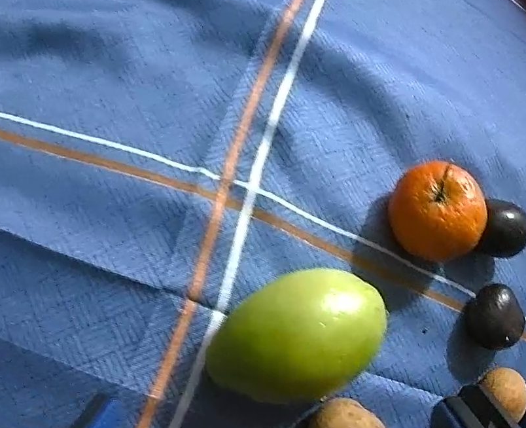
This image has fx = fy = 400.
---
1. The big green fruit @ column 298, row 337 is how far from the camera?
Roughly 10.1cm from the viewpoint.
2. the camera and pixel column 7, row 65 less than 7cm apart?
No
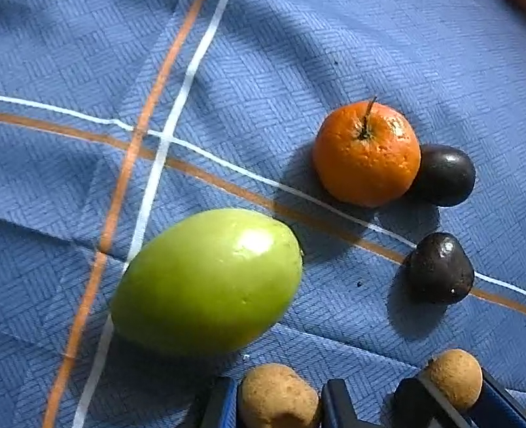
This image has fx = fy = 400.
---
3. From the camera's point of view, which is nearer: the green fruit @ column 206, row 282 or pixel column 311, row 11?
The green fruit @ column 206, row 282 is closer.
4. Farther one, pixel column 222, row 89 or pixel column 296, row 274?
I think pixel column 222, row 89.
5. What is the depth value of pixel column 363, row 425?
9.1cm or so.
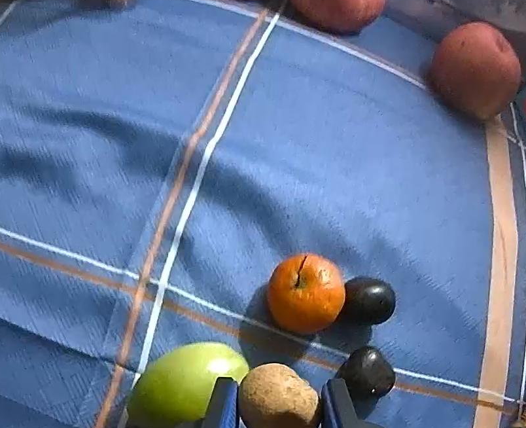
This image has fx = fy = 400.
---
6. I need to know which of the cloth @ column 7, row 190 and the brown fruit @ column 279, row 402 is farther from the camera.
The cloth is further away.
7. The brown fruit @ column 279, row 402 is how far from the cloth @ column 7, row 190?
Straight line: 18.5cm.
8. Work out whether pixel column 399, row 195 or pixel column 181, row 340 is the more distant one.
Probably pixel column 399, row 195.
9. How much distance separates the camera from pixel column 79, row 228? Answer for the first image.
The camera is 12.8cm from pixel column 79, row 228.
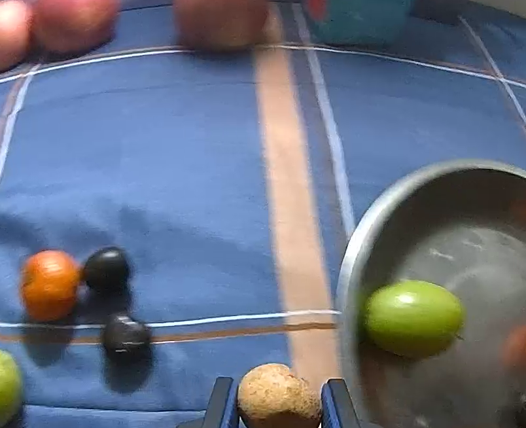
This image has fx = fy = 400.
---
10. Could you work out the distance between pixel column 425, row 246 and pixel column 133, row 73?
Best guess: 25.0cm.
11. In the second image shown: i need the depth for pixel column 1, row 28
I'd estimate 13.0cm.
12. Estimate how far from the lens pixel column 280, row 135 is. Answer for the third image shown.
The depth is 24.5cm.
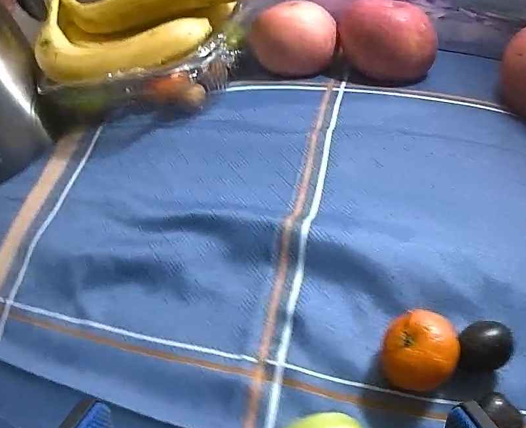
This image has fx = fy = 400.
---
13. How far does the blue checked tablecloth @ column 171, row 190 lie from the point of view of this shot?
About 27.9cm from the camera.
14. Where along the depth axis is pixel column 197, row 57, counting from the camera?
Roughly 28.4cm.
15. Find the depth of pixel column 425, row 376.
Around 15.4cm.
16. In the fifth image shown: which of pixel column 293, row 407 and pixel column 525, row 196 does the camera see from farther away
I'd go with pixel column 525, row 196.
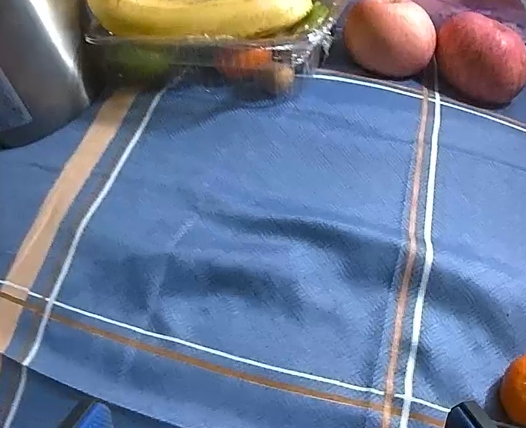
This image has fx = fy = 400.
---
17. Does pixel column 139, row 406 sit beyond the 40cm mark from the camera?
No
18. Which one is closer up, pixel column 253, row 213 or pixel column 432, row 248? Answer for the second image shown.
Should be pixel column 253, row 213.
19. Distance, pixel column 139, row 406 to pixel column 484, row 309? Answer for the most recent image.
My estimate is 18.9cm.
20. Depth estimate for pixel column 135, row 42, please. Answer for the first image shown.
15.0cm, roughly.
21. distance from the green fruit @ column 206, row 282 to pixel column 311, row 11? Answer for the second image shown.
Somewhere around 13.0cm.
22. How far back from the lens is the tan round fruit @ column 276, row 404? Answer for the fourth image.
It's about 10.5cm away.
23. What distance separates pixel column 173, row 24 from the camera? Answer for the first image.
Somewhere near 15.5cm.
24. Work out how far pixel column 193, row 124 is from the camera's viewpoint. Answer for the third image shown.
Somewhere near 23.4cm.
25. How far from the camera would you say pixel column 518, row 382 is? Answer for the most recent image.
That's 15.2cm.
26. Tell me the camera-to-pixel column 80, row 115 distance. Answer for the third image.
That's 21.4cm.
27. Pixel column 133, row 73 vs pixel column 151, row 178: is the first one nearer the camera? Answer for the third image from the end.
No
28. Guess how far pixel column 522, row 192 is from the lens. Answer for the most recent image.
23.4cm.
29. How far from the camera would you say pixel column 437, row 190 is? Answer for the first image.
13.1cm, roughly.
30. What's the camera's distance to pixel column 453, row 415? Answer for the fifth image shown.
Roughly 9.4cm.
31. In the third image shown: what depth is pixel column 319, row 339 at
Estimated at 19.6cm.
